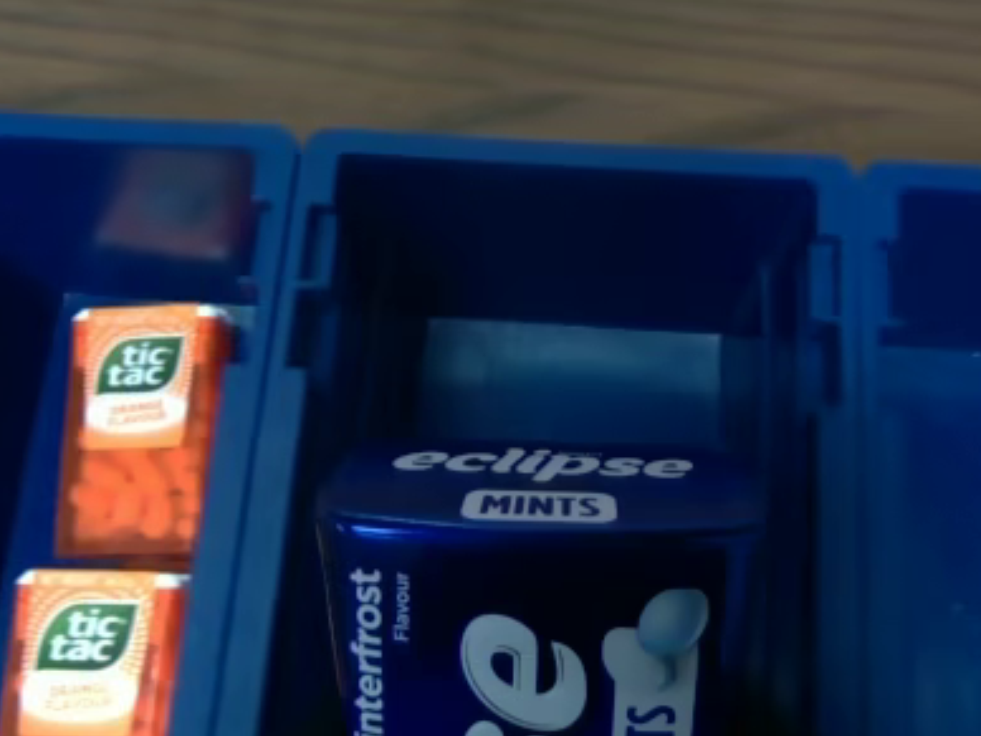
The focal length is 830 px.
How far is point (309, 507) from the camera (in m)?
0.14
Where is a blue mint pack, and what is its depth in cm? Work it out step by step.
Position in the image: (532, 562)
Opposite edges: (337, 652), (734, 652)
Size in pixels = 734 - 337 = 397 px
True size ≈ 3.1 cm
Depth = focal length * true size / size in pixels = 830 * 3.1 / 397 = 6.5 cm
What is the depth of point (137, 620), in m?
0.18
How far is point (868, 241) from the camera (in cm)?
14.4
